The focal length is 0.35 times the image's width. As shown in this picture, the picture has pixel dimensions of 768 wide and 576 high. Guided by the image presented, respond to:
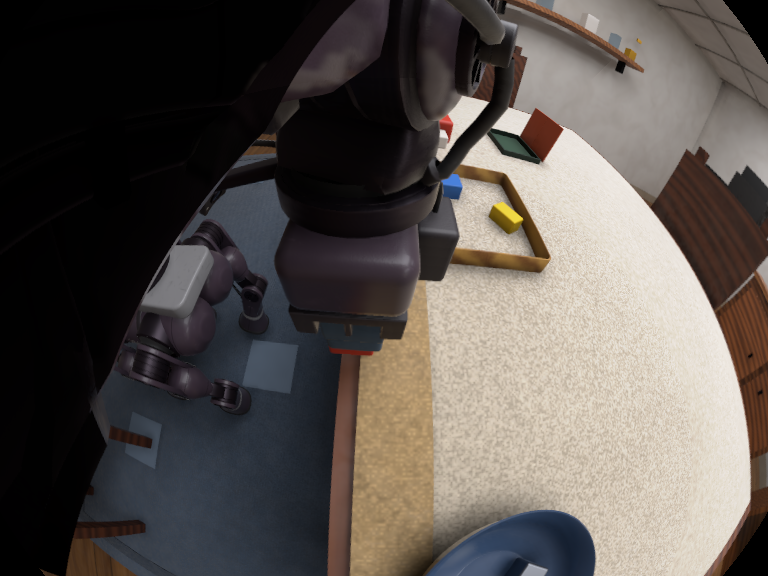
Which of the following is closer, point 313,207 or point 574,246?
point 313,207

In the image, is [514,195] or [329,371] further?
[329,371]

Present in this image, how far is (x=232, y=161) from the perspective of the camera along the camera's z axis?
18 mm

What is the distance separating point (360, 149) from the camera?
7.7 cm

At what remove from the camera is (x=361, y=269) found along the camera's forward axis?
0.088m

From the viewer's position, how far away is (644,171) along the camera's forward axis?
7.755ft

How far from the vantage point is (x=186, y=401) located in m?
0.807

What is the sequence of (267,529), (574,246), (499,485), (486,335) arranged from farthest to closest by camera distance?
(267,529)
(574,246)
(486,335)
(499,485)

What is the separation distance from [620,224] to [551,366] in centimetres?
54.3

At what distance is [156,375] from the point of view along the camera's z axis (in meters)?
0.422

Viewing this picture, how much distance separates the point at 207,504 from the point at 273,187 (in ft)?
5.940

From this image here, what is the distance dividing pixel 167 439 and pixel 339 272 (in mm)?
1207

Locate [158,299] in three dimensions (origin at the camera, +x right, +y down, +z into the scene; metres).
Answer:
(-0.497, 0.025, 0.444)

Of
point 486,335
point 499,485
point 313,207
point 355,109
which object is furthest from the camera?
point 486,335

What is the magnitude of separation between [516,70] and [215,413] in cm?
222.8

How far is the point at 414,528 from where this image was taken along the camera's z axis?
0.534ft

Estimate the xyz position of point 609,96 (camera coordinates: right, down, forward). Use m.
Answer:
(2.632, -2.236, 1.741)

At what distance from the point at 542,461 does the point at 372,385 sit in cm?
19.8

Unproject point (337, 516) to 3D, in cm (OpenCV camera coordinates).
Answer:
(-4.1, 20.0, 17.2)

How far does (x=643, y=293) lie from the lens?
356 millimetres

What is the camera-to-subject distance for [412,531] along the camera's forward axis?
16.1cm

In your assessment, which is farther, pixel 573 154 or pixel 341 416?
pixel 573 154

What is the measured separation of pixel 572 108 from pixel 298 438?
375.4 cm
